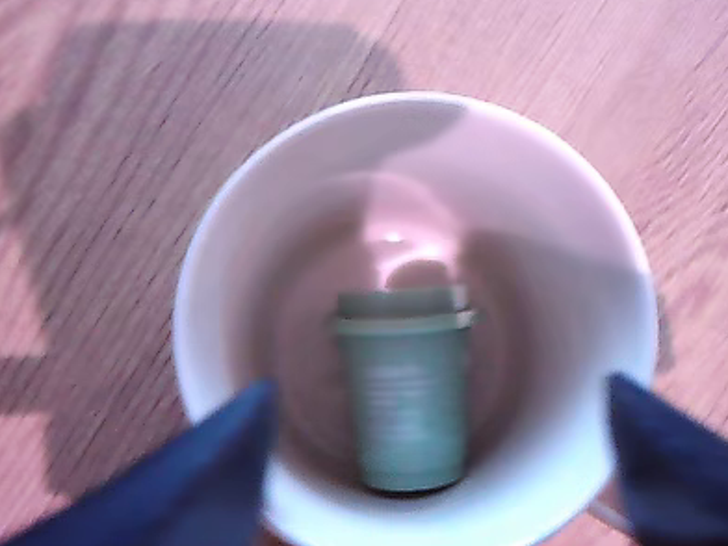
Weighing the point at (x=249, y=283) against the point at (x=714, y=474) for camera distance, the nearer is the point at (x=714, y=474).
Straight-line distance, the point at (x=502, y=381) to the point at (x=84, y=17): 15.0 centimeters.
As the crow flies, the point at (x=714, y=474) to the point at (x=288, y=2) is 18.2 centimeters.
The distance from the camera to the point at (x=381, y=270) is 20.5 centimeters.
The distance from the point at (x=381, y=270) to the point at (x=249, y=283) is 4.5 centimeters.
